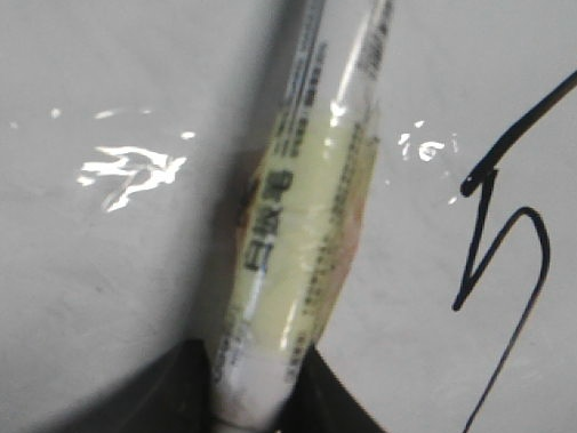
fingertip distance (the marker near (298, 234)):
37 millimetres
